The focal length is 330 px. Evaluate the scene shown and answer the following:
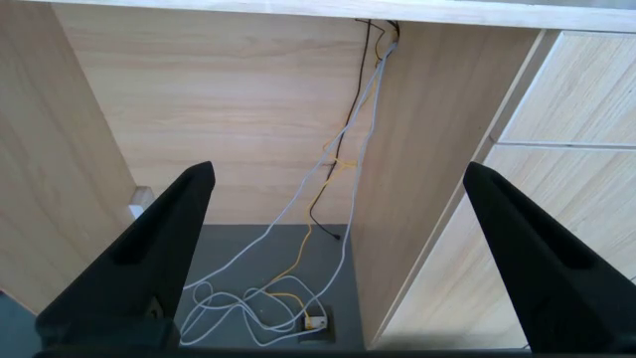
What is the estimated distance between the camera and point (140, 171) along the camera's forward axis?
103.3 centimetres

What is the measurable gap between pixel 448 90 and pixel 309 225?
821 millimetres

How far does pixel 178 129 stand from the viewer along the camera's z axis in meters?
0.928

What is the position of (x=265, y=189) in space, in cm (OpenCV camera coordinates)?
(-16.9, 0.3, 110.4)

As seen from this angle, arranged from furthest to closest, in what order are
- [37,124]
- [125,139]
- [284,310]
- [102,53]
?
[284,310]
[125,139]
[102,53]
[37,124]

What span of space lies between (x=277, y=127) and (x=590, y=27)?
730 mm

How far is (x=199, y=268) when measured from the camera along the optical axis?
3.676 feet

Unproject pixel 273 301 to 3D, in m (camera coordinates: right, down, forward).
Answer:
(-0.137, 0.355, 1.059)

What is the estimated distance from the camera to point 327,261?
3.762 ft

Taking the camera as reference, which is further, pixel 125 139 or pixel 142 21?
pixel 125 139

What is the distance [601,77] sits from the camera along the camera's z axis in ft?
1.048

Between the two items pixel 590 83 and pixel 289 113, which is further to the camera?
pixel 289 113

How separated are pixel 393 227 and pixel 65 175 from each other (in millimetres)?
735

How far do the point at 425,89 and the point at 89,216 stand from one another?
827 mm

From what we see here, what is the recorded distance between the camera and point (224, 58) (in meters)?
0.788

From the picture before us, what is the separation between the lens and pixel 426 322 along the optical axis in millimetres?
757

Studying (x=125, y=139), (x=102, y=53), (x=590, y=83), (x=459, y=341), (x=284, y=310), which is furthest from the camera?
(x=284, y=310)

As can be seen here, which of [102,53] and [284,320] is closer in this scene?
[102,53]

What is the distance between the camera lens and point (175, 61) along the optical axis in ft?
2.595

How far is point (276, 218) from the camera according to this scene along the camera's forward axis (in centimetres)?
121.1

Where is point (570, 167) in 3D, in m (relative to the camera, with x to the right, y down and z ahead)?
(0.305, -0.026, 0.405)

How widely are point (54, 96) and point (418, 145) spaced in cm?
75.6

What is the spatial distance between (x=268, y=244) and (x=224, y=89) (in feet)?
1.840
